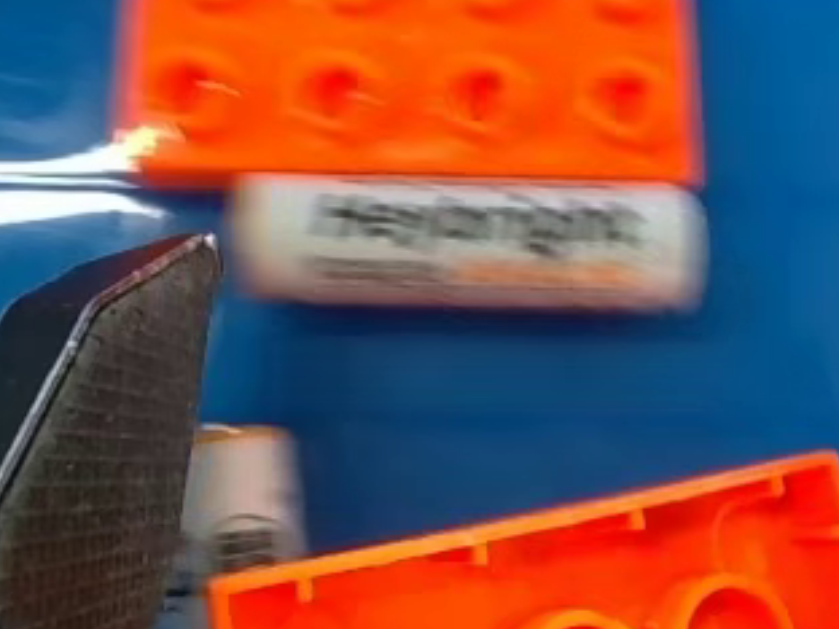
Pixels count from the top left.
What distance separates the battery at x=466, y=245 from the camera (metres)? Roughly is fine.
0.12
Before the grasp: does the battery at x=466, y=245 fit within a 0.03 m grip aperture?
Yes.
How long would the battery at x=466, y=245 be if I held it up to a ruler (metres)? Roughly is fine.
0.05
